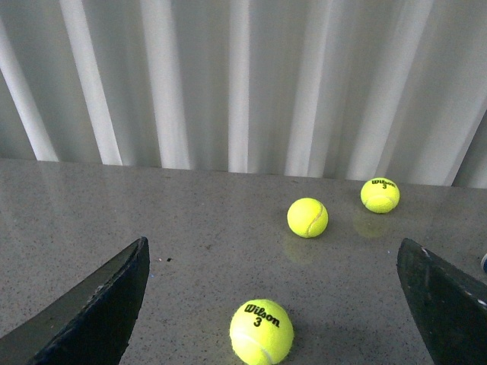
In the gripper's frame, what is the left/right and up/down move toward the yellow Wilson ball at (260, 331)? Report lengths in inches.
Move 0.3 in to the right and 8.2 in down.
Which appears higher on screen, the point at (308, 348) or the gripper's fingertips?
In the image, the gripper's fingertips appear higher than the point at (308, 348).
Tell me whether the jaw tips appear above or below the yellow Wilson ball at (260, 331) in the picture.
In the picture, the jaw tips are above the yellow Wilson ball at (260, 331).
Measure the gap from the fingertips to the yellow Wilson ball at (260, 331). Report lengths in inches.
I'd put it at 9.3 in.
